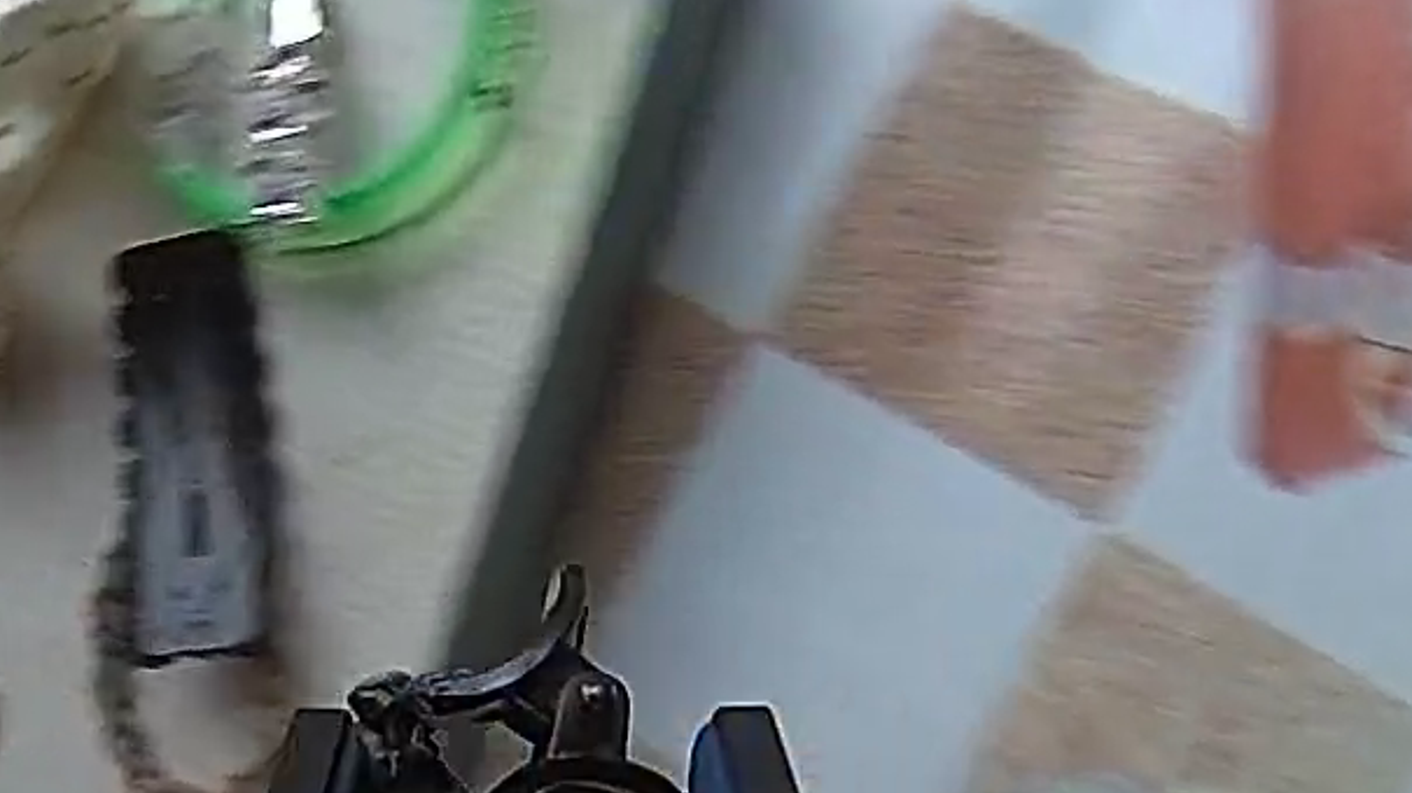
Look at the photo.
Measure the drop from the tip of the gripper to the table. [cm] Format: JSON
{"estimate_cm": 10.1}
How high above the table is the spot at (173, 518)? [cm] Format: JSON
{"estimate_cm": 1.7}
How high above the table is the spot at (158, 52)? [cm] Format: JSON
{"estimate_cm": 1.6}
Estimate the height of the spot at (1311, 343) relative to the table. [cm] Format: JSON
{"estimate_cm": 0.0}
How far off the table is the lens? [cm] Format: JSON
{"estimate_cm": 22.5}
